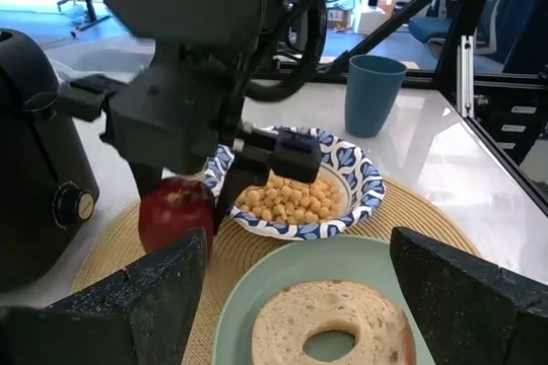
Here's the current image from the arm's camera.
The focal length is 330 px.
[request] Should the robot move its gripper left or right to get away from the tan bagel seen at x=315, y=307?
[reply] left
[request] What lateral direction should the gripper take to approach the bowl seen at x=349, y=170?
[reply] right
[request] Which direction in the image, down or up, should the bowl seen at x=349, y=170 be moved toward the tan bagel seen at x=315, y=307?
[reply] down
